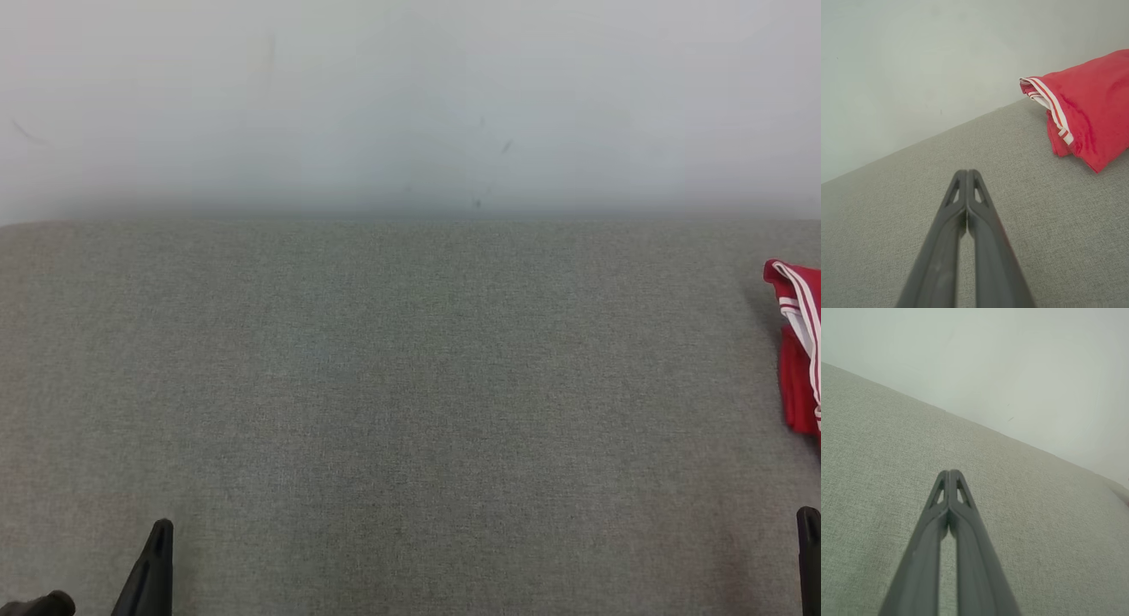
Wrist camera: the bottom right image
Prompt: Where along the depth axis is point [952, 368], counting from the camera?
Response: 51.7 centimeters.

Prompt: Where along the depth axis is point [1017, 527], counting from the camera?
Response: 24.6 centimeters.

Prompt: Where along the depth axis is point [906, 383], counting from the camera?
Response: 51.5 centimeters.

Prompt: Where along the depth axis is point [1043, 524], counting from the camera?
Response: 27.4 centimeters.

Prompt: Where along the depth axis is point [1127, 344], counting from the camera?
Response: 55.7 centimeters.

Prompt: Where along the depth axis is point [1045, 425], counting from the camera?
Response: 65.8 centimeters.

